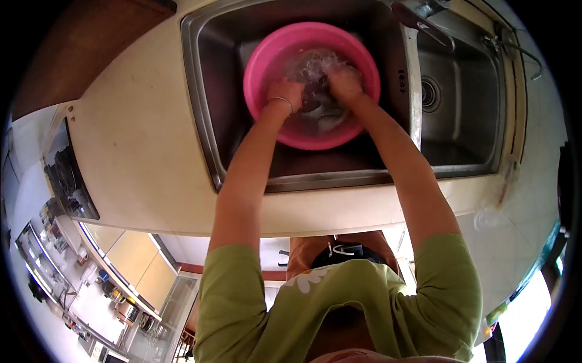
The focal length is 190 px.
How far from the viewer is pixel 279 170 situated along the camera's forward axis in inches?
16.25

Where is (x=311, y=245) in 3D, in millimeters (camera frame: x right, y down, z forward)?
(75, 175, 556)

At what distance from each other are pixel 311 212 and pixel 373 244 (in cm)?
32.5

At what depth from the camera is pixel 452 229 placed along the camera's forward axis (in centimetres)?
15.3

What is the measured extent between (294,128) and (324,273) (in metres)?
0.308

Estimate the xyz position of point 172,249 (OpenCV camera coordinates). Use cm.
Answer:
(-126.2, 67.4, 170.5)

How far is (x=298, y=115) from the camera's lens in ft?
1.337

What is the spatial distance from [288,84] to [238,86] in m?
0.132

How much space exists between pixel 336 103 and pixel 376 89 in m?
0.103

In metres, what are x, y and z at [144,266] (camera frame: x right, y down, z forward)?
(-1.327, 0.722, 1.248)

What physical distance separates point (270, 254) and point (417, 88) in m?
1.438

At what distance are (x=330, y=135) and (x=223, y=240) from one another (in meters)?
0.313

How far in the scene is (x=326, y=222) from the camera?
341 millimetres

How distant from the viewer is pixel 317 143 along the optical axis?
1.319ft

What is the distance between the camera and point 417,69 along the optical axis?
8.54 inches

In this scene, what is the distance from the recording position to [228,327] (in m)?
0.143

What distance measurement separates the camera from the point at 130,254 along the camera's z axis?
112.4 centimetres

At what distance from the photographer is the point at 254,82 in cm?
36.2

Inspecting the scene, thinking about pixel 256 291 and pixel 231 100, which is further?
pixel 231 100
